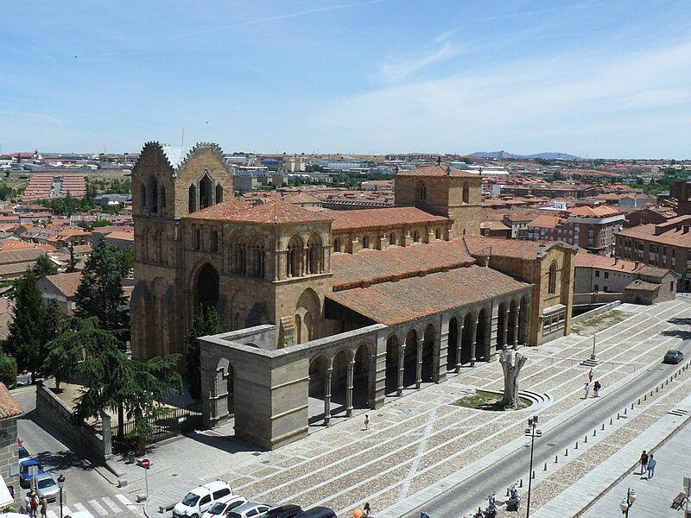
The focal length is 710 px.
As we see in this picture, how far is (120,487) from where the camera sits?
118 ft

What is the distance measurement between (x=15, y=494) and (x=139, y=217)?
27.1 metres

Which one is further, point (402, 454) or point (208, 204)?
point (208, 204)

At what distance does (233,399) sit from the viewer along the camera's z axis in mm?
45938

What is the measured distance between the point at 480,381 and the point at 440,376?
10.5 feet

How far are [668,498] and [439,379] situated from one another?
827 inches

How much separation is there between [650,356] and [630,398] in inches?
538

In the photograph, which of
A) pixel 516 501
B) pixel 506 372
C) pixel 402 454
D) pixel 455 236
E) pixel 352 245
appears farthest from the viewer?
pixel 455 236

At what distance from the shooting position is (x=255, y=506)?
31125 millimetres

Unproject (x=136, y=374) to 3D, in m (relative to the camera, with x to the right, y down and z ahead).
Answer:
(-11.98, 6.59, 40.41)

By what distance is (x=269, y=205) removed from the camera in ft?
161

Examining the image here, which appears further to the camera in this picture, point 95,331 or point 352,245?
point 352,245

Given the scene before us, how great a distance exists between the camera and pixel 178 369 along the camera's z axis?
54188 millimetres

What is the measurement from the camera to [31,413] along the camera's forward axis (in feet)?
165

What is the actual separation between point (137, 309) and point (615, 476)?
37.0 m

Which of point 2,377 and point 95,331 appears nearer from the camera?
point 95,331

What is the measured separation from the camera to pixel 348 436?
4281 cm

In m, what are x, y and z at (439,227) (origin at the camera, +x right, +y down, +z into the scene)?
(9.32, -3.14, 70.31)

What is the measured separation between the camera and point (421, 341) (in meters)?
51.3

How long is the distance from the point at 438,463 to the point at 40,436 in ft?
82.5

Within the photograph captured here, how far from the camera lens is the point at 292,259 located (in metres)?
48.0

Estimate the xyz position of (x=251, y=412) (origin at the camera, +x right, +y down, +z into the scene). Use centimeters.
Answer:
(-547, 896, 4128)

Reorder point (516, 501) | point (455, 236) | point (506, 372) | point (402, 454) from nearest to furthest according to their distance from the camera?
point (516, 501), point (402, 454), point (506, 372), point (455, 236)
